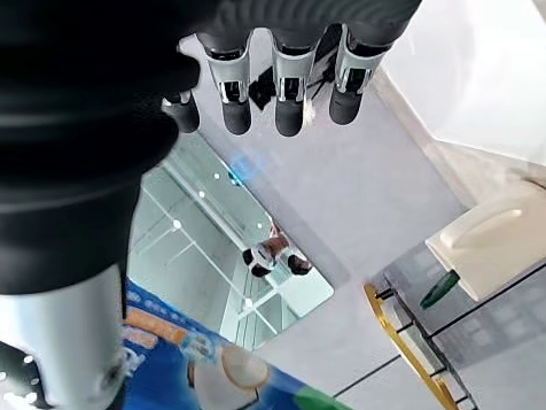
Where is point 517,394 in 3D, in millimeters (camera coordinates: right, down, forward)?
(532, 413, 813)

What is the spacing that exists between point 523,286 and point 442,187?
26.4cm

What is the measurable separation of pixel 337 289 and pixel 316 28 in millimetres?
690

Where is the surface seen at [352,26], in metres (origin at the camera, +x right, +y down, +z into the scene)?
(0.024, -0.053, 0.109)

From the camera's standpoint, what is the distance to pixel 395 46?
19.40 inches

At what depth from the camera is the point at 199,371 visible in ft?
0.511

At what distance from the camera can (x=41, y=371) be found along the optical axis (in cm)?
7.1

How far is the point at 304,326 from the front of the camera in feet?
2.561

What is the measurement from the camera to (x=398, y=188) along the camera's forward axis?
2.153ft

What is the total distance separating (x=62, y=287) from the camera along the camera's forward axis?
2.55 inches

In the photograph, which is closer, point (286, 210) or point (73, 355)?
point (73, 355)

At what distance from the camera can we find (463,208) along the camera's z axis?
661 millimetres

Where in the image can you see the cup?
(511,237)

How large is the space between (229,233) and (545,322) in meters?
0.646

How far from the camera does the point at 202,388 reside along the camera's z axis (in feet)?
0.496

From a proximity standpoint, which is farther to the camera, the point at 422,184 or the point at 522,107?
the point at 422,184

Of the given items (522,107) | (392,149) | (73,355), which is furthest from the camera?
(392,149)

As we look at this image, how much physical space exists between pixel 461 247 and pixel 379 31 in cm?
32.7
